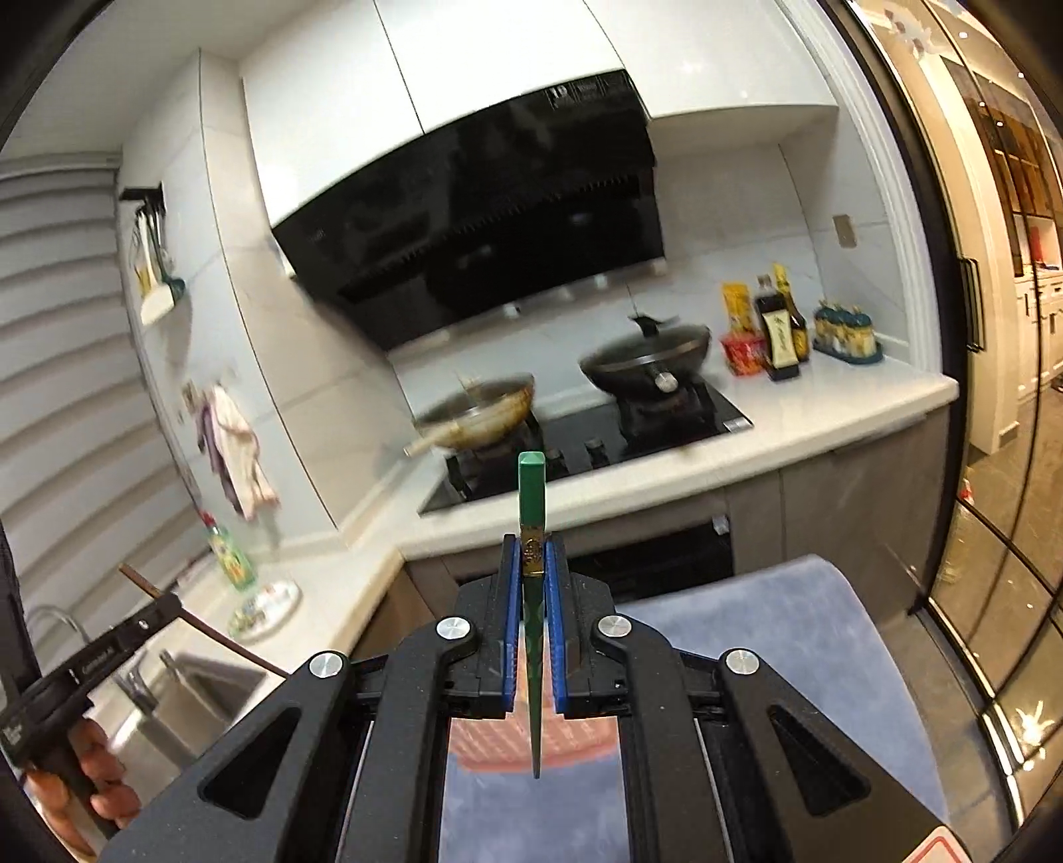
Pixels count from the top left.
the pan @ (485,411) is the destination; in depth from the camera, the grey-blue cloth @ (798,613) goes farther
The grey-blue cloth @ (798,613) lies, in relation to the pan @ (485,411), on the right side of it in the image.
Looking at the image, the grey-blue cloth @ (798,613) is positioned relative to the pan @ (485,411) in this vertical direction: down.
